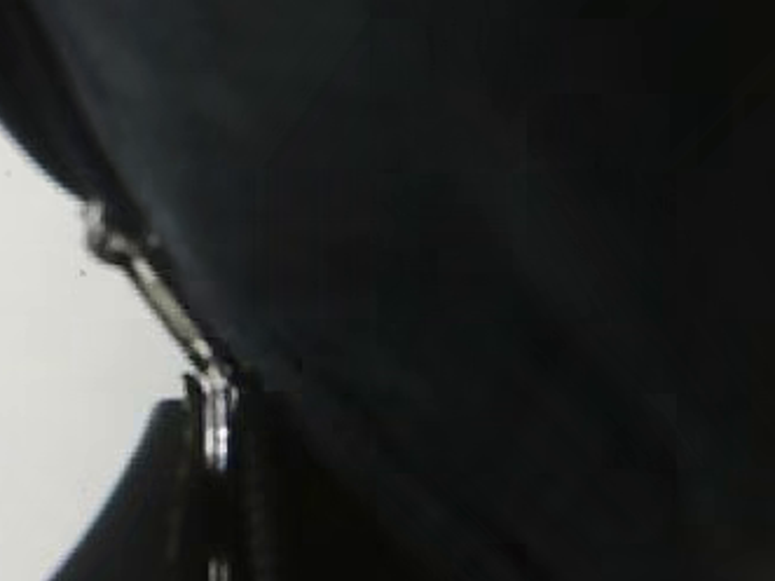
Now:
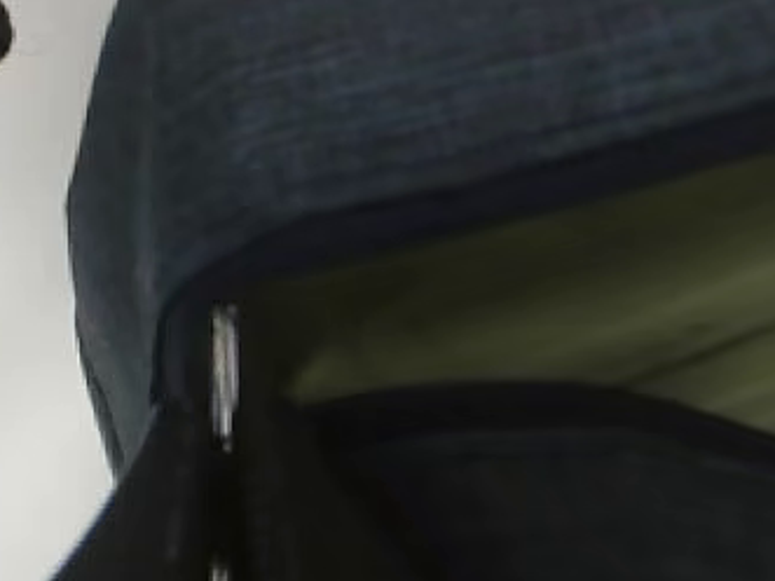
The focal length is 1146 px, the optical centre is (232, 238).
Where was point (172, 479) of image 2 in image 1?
on the gripper
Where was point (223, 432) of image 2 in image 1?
on the gripper
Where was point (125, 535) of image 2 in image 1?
on the gripper
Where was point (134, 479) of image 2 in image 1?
on the gripper
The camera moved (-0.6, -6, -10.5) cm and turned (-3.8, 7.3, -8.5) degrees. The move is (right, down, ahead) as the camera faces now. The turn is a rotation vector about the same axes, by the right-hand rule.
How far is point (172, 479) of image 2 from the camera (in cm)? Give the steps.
In image 1: it moves with the camera, so can't triangulate
Depth ≈ 9.8 cm
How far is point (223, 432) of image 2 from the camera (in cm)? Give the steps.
In image 1: it moves with the camera, so can't triangulate
Depth ≈ 10.9 cm
